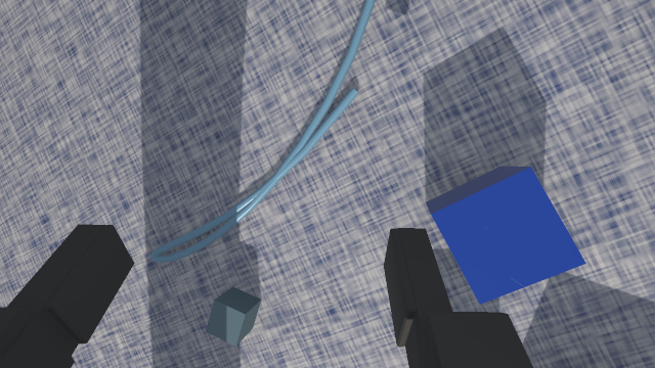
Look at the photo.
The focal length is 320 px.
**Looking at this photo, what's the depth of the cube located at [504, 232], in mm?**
131 millimetres

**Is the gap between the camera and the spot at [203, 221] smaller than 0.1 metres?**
Nope

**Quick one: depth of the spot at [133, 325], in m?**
0.232 metres

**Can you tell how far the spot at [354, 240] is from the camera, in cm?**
18.9 centimetres

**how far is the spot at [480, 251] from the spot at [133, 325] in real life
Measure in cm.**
23.7 centimetres

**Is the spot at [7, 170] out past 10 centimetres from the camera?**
Yep

